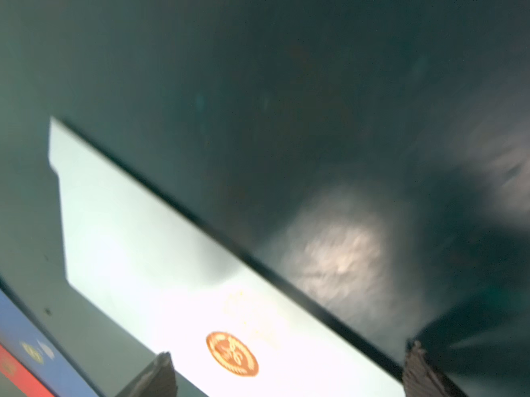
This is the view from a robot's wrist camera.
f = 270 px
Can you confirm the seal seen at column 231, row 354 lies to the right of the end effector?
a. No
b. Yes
a
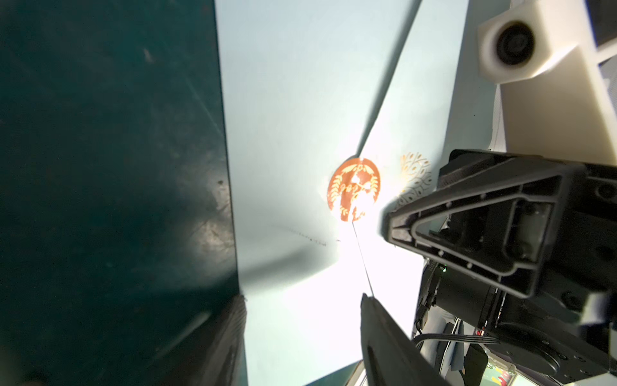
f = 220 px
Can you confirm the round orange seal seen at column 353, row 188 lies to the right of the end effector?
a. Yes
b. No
a
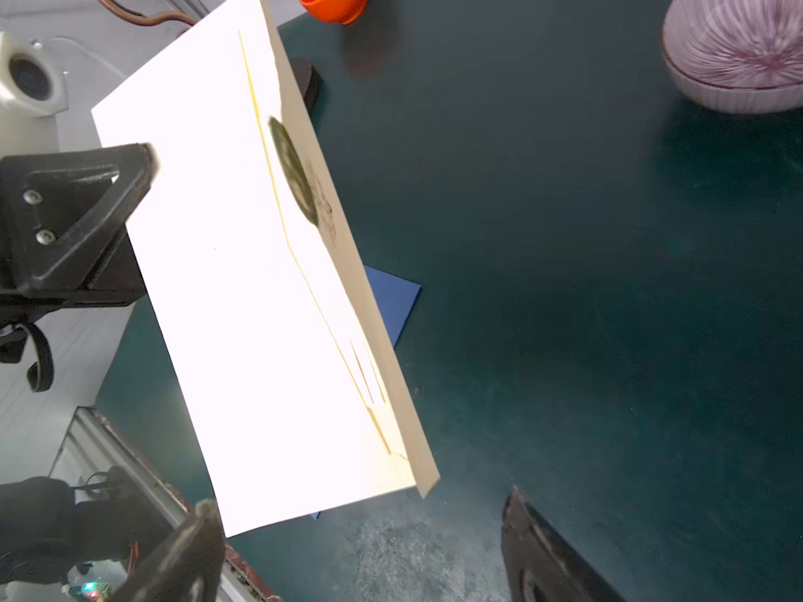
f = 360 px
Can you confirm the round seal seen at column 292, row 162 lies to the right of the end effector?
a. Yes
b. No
b
